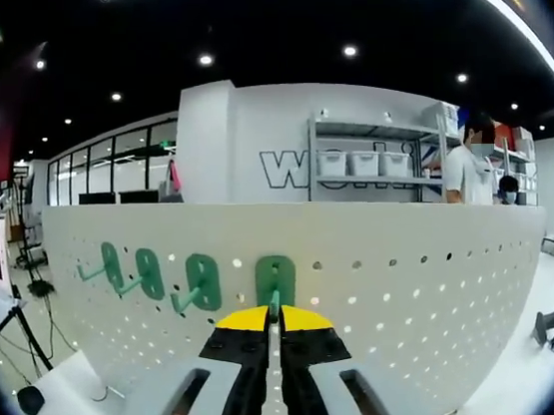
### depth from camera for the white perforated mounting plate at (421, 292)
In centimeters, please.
about 12.0 centimeters

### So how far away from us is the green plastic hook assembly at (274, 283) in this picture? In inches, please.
about 5.1 inches

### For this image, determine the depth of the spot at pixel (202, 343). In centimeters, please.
about 14.3 centimeters

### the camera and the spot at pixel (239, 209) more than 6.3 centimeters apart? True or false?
true

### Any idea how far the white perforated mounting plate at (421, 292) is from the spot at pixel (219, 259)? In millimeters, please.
about 148 millimeters

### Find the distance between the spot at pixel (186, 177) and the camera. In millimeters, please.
about 2395 millimeters

